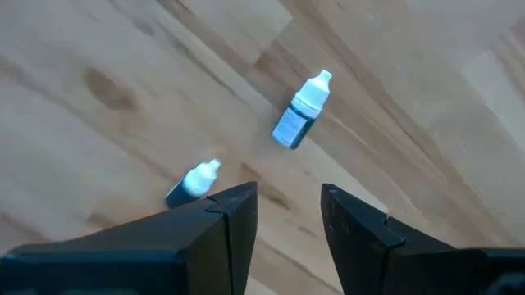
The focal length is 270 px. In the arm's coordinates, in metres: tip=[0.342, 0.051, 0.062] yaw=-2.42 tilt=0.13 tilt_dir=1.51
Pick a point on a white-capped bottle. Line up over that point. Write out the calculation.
White-capped bottle: at (303, 111)
Where the gripper would land: (294, 140)
Offset right in the picture ≈ 0.004 m
Offset up in the picture ≈ 0.019 m
Picture right, in the arm's axes = (cos(yaw), sin(yaw)) = (cos(-2.42), sin(-2.42)) = (-0.751, -0.661)
Picture up, in the arm's axes = (-sin(yaw), cos(yaw)) = (0.661, -0.751)
Move = offset right * picture right + offset up * picture up = 0.004 * (-0.751, -0.661) + 0.019 * (0.661, -0.751) = (0.010, -0.017) m
Target = tip + move = (0.342, 0.051) + (0.010, -0.017) = (0.352, 0.034) m
Distance to move = sqrt(0.010^2 + (-0.017)^2) = 0.01972 m
Lined up before moving (within 0.02 m)? 0.01972 < 0.02, so yes
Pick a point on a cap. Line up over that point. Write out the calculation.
Cap: at (199, 179)
Where the gripper would land: (294, 140)
Offset right in the picture ≈ -0.060 m
Offset up in the picture ≈ -0.029 m
Picture right, in the arm's axes = (cos(yaw), sin(yaw)) = (cos(-2.42), sin(-2.42)) = (-0.751, -0.661)
Picture up, in the arm's axes = (-sin(yaw), cos(yaw)) = (0.661, -0.751)
Move = offset right * picture right + offset up * picture up = -0.060 * (-0.751, -0.661) + (-0.029) * (0.661, -0.751) = (0.026, 0.061) m
Target = tip + move = (0.342, 0.051) + (0.026, 0.061) = (0.368, 0.112) m
Distance to move = sqrt(0.026^2 + 0.061^2) = 0.066 m
Lined up before moving (within 0.02 m)? 0.066 >= 0.02, so no
